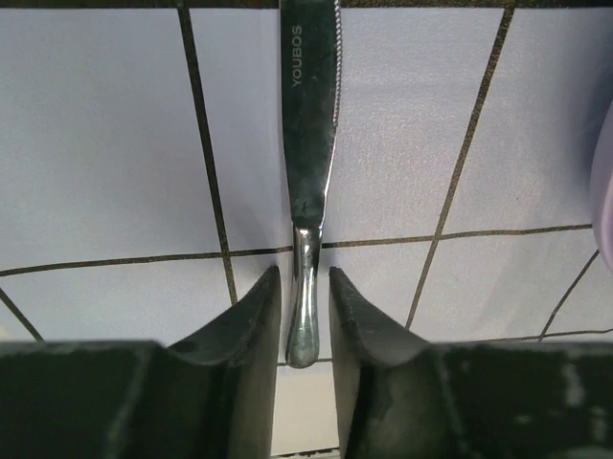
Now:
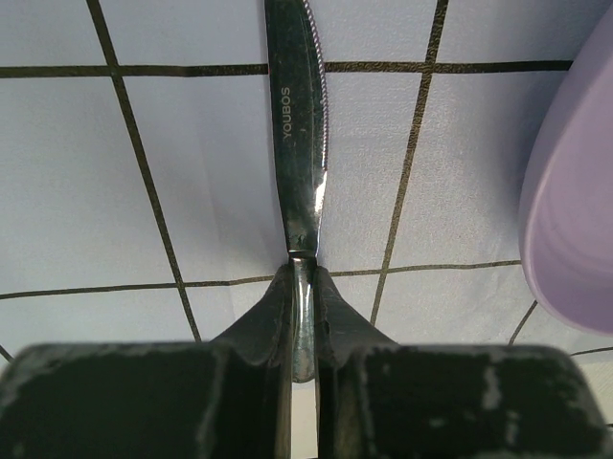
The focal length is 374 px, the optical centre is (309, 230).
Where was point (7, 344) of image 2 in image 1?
[38, 322]
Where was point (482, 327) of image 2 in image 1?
[525, 300]
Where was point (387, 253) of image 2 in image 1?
[442, 218]
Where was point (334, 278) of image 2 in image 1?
[385, 247]
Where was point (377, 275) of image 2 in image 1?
[429, 242]
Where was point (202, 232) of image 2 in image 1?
[254, 193]
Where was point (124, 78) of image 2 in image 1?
[190, 11]
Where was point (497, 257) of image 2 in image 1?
[551, 222]
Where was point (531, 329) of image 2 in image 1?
[574, 303]
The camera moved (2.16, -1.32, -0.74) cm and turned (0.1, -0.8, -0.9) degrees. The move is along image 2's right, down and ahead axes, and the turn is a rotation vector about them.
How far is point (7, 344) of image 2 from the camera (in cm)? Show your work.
Same point in image 1: (38, 322)
Lens distortion: small
Corrected for the turn = (38, 322) rotated by (-0.1, 0.8, 0.9) degrees = (44, 318)
Shift in x = 44 - 7 = 37 px
Pixels from centre = 44 - 309 = -265 px
Depth = (focal length * move right - pixels from centre * move ahead) / shift = (374 * 2.16 - (-265) * (-0.74)) / 37 = (807.84 - 196.1) / 37 = 611.74 / 37 = 16.5 cm
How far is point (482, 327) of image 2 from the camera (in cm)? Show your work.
Same point in image 1: (525, 300)
Lens distortion: small
Corrected for the turn = (525, 300) rotated by (-0.1, 0.8, 0.9) degrees = (531, 305)
Shift in x = 531 - 482 = 49 px
Pixels from centre = 531 - 309 = 222 px
Depth = (focal length * move right - pixels from centre * move ahead) / shift = (374 * 2.16 - 222 * (-0.74)) / 49 = (807.84 - (-164.28)) / 49 = 972.12 / 49 = 19.8 cm
